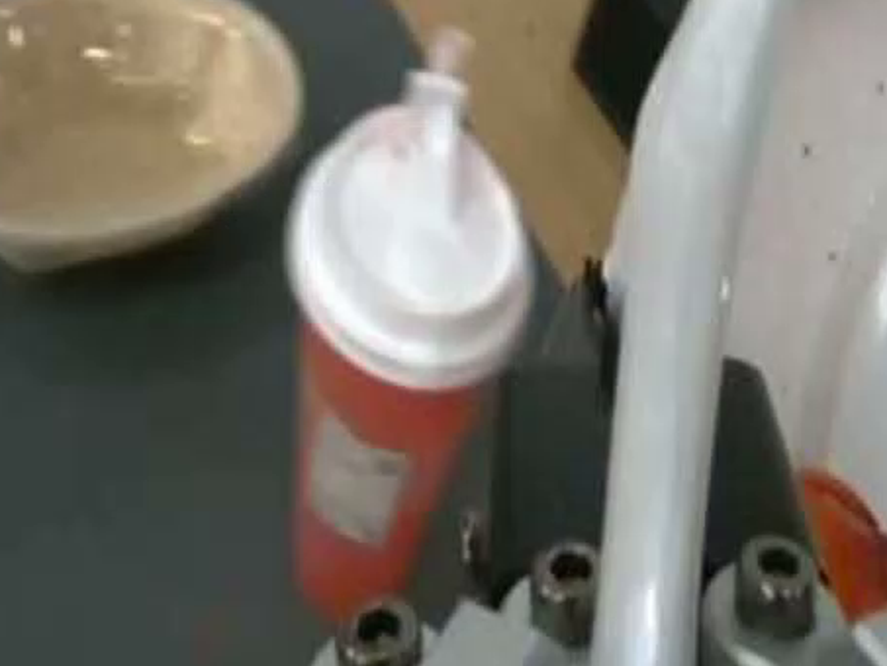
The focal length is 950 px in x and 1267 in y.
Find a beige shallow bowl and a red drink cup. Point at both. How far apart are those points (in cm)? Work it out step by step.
Beige shallow bowl: at (55, 116), depth ≈ 52.6 cm
Red drink cup: at (408, 247), depth ≈ 33.7 cm
Difference across the image ≈ 23.0 cm
Depth difference = 52.6 - 33.7 = 18.9 cm
Distance = √(difference across the image² + depth difference²) = √(23.0² + 18.9²) = 29.8 cm
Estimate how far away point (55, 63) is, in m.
0.53
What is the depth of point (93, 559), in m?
0.45
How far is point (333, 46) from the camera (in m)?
0.66
